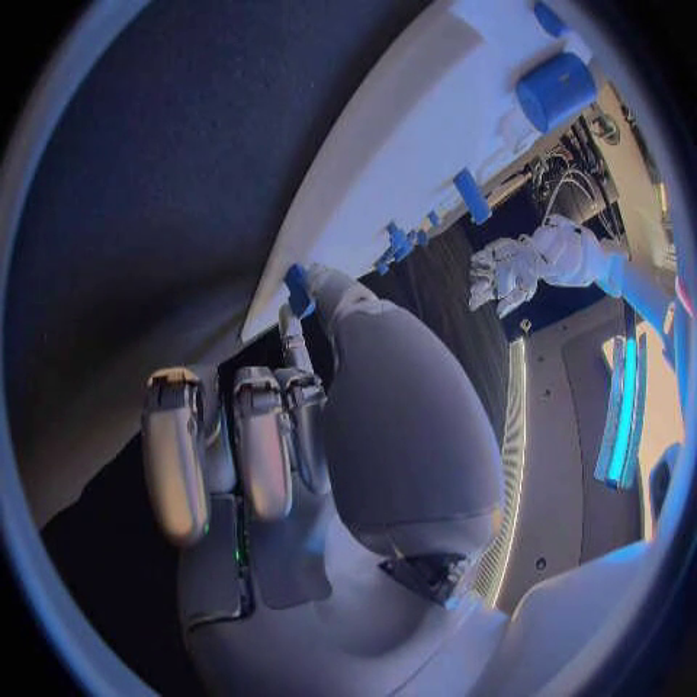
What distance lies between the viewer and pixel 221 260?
7.0 centimetres

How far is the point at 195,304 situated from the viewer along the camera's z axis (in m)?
0.078

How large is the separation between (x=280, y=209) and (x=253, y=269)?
0.034 m

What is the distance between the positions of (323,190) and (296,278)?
1.96 inches

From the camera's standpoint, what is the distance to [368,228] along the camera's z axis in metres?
0.110

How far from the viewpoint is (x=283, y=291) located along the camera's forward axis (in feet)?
0.453

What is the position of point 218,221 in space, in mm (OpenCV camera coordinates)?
(-43, -34, 53)

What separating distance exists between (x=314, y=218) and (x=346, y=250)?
57 mm

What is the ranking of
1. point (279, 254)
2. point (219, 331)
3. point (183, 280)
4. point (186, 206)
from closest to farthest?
point (186, 206) → point (183, 280) → point (279, 254) → point (219, 331)

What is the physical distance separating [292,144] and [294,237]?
36 mm

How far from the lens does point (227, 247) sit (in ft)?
0.220

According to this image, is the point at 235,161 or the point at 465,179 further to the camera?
the point at 465,179

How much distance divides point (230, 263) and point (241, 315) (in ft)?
0.193

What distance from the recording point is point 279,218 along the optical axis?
0.248 feet

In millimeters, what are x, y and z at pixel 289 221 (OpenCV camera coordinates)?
(-23, -43, 76)

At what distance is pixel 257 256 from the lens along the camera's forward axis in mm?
87

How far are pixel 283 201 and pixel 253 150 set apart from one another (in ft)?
0.089

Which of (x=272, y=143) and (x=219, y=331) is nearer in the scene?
(x=272, y=143)

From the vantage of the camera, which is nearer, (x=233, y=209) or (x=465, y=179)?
(x=233, y=209)

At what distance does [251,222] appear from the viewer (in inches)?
2.61

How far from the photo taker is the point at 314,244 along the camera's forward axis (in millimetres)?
83

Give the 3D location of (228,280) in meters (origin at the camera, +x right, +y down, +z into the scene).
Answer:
(-0.057, -0.026, 0.085)

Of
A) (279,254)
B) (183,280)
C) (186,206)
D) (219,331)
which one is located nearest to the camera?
(186,206)
